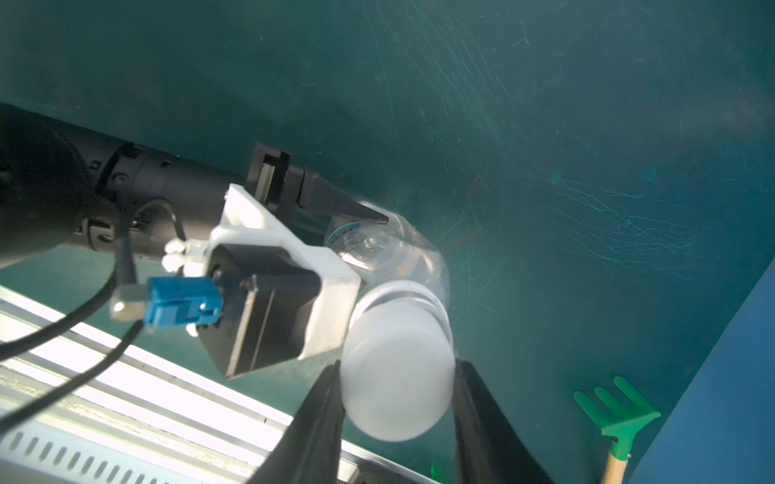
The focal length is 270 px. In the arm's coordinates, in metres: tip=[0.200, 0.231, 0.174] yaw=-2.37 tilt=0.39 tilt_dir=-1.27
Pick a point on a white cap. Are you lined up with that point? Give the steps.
White cap: pixel (399, 393)
Where the gripper would land: (389, 382)
Offset right in the picture ≈ 0.002 m
Offset up in the picture ≈ 0.002 m
Picture right, in the arm's axes = (cos(yaw), sin(yaw)) = (cos(-2.37), sin(-2.37)) = (-0.717, -0.697)
Picture up, in the arm's axes = (-sin(yaw), cos(yaw)) = (0.697, -0.717)
Move = offset right × picture right + offset up × picture up = 0.002 × (-0.717, -0.697) + 0.002 × (0.697, -0.717) = (0.000, -0.003) m
Target = tip + move = (0.200, 0.231) + (0.000, -0.003) = (0.200, 0.228) m
Length of the move = √(0.000² + (-0.003)²) = 0.003 m
Lined up (within 0.02 m)? 0.003 < 0.02, so yes
